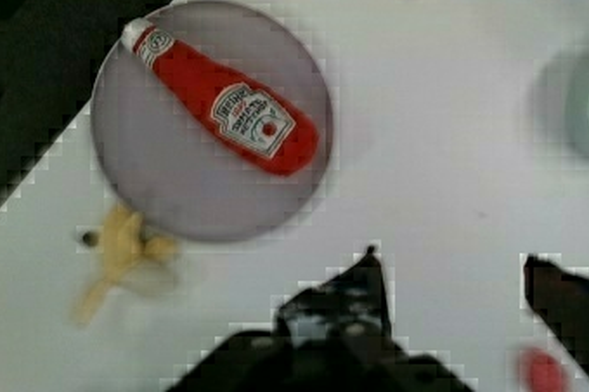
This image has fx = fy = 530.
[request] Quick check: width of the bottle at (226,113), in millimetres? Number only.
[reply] 57
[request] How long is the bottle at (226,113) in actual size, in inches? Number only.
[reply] 8.7
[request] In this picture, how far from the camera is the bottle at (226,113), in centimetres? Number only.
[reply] 48.2
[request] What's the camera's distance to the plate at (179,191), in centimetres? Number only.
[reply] 52.9
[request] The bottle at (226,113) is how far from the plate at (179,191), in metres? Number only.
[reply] 0.103
